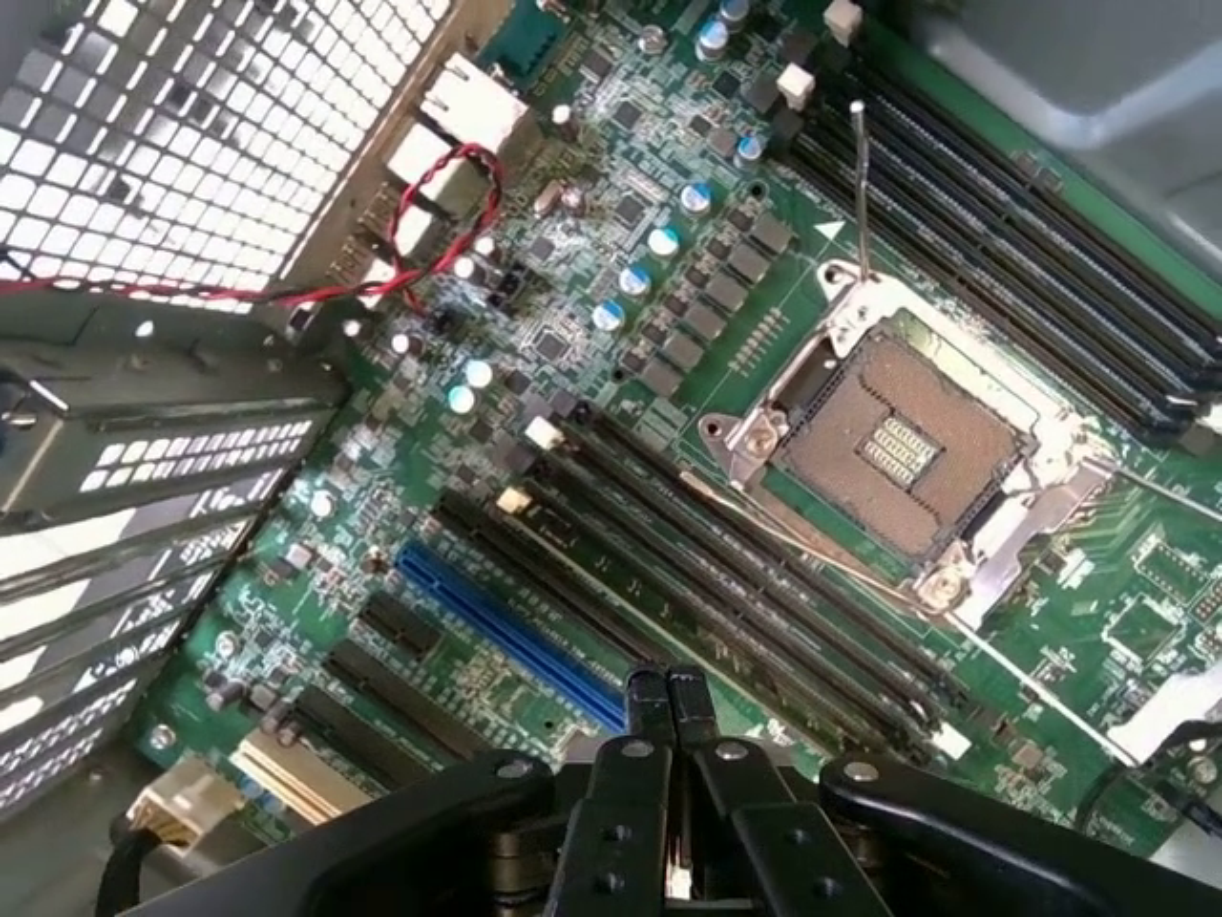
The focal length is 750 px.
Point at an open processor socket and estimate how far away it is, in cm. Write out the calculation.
Position in the image: (907, 438)
Opposite edges: (792, 358), (1028, 544)
Apparent size = √((1028 - 792)² + (544 - 358)²) = 300 px
Physical size ≈ 8.5 cm
Distance = focal length · physical size / apparent size = 750 · 8.5 / 300 = 21.2 cm
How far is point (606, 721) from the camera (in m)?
0.229
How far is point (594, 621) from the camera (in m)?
0.227
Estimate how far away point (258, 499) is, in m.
0.229
